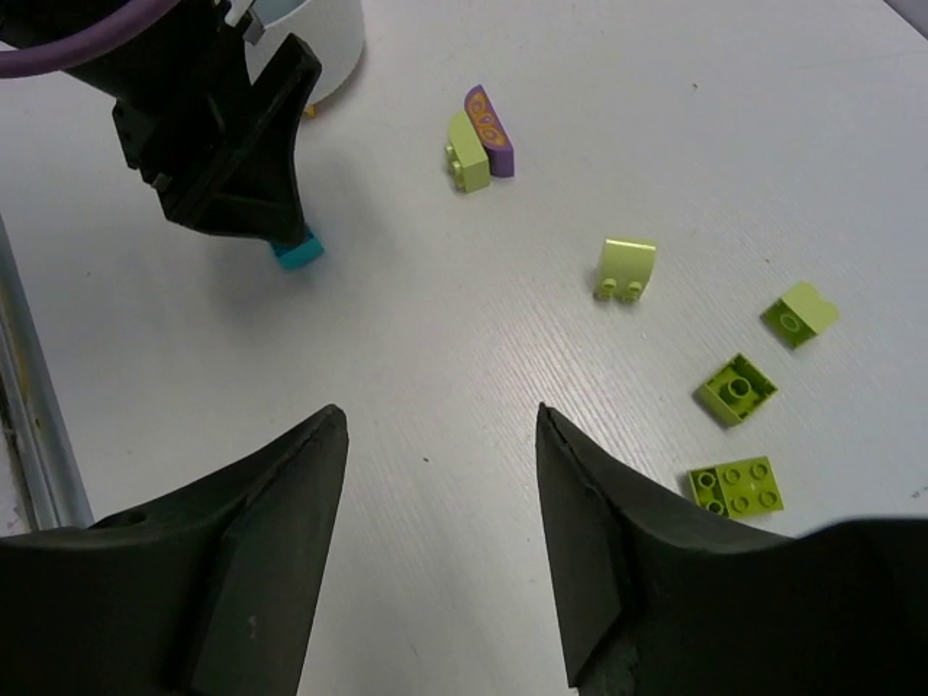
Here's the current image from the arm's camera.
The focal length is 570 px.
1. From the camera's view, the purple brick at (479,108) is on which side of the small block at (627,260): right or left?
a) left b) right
a
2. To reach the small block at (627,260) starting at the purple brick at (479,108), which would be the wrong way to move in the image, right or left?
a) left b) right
a
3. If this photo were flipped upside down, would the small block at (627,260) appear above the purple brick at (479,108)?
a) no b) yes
b
